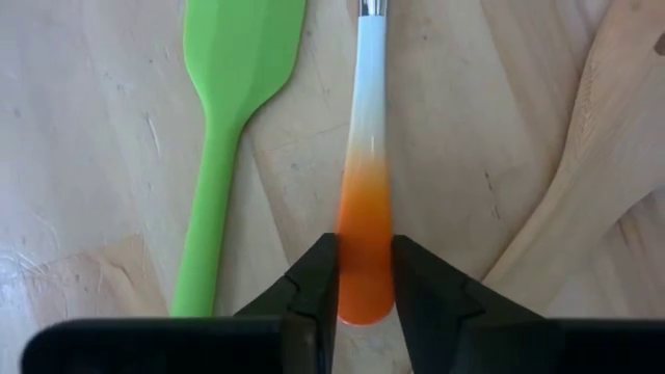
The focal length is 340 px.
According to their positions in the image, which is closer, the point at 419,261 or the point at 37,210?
the point at 419,261

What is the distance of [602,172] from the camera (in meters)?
0.09

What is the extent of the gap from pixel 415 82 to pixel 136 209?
0.304 ft

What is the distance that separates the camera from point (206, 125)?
99 millimetres

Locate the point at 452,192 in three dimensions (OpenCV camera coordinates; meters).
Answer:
(0.035, 0.001, 0.100)

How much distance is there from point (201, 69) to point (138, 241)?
0.184 ft

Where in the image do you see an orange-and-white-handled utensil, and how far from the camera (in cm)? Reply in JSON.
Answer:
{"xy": [366, 156], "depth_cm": 9.8}

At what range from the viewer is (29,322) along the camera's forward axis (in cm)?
10.7

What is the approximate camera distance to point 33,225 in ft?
0.34

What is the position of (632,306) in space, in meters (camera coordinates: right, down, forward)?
(0.085, 0.034, 0.096)

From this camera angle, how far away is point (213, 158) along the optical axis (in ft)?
0.32

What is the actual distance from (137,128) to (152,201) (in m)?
0.02

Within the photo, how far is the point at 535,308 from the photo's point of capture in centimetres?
9.6

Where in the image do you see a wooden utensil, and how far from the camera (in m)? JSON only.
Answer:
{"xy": [582, 187], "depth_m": 0.092}

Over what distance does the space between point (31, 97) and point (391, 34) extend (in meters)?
0.11

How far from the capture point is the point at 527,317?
0.191 feet

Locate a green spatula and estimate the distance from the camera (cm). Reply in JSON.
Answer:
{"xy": [234, 104], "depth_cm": 9.7}

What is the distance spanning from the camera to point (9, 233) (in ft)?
0.34
